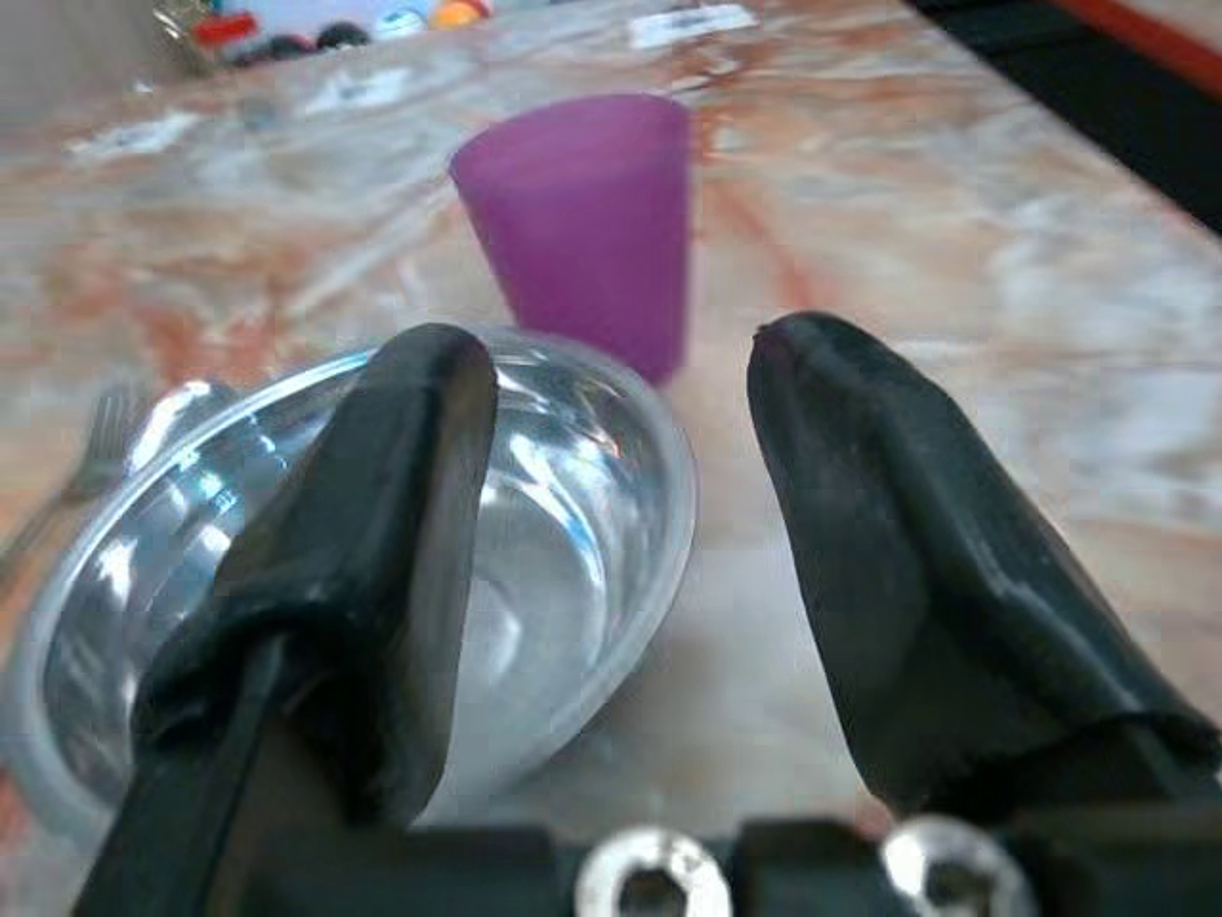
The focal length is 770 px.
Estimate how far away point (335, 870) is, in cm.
5.1
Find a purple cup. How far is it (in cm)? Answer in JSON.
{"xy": [575, 186], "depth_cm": 21.4}
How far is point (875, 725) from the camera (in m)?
0.069
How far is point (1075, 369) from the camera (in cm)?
23.1
